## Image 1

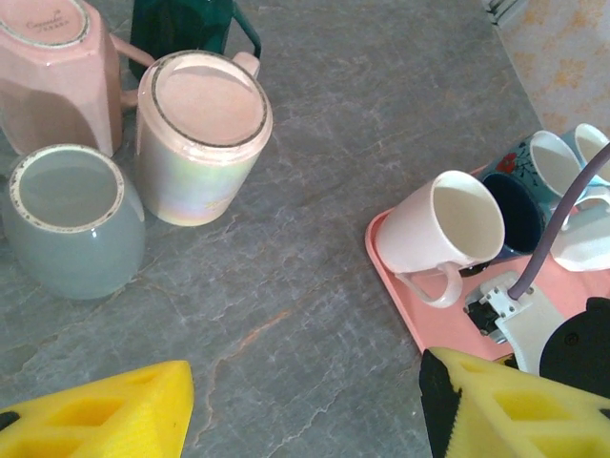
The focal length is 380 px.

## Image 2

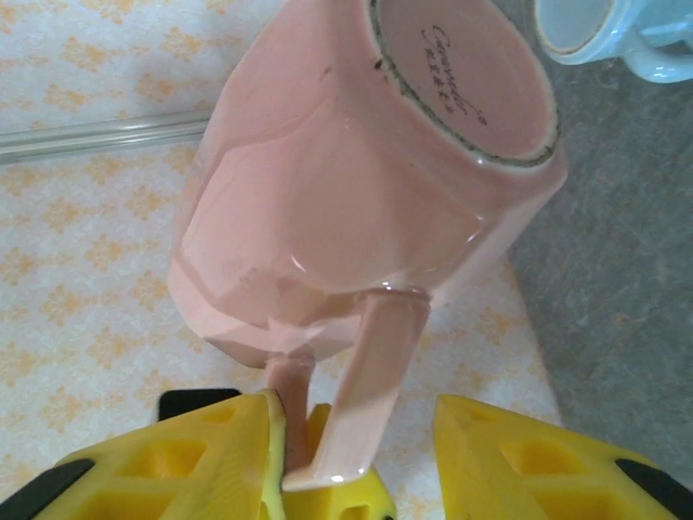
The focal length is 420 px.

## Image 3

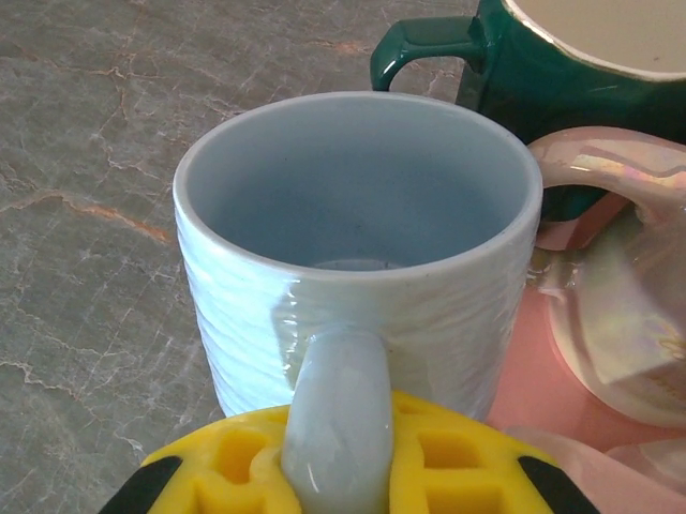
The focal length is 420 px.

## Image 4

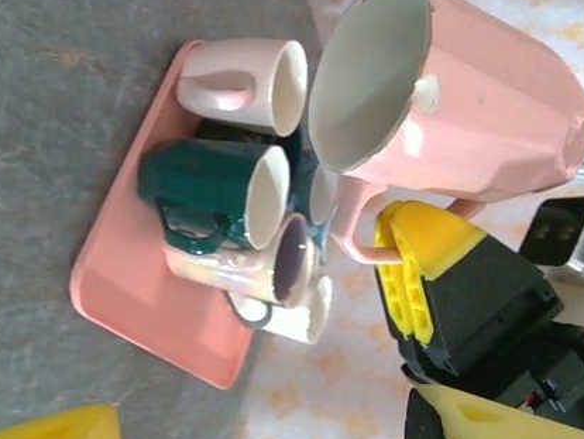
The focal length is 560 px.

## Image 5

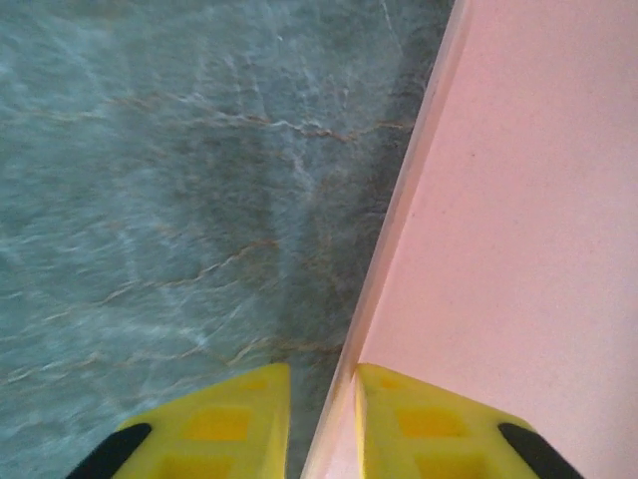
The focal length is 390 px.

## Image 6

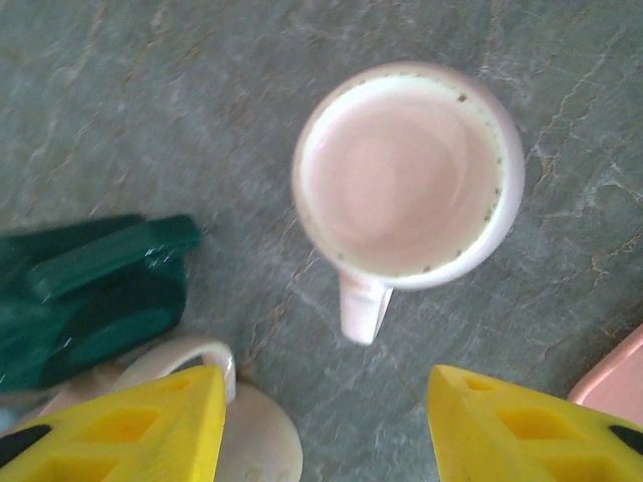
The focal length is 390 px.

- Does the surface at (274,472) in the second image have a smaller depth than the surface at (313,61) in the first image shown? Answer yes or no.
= yes
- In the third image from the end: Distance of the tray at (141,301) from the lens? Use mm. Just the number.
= 503
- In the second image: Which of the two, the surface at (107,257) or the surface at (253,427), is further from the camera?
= surface at (107,257)
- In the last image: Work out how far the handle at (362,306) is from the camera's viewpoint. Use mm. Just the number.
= 122
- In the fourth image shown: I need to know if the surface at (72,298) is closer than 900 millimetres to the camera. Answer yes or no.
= yes
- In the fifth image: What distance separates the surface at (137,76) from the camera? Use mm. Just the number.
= 80
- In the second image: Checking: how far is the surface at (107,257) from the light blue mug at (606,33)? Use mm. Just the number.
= 651
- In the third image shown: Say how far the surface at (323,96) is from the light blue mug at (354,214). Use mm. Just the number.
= 42
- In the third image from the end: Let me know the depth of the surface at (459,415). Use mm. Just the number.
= 75
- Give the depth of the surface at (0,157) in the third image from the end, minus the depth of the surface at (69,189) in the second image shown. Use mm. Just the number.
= -319
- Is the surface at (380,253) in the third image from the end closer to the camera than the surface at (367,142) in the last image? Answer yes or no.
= no
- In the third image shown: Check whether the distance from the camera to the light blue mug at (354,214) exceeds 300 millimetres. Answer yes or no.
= no
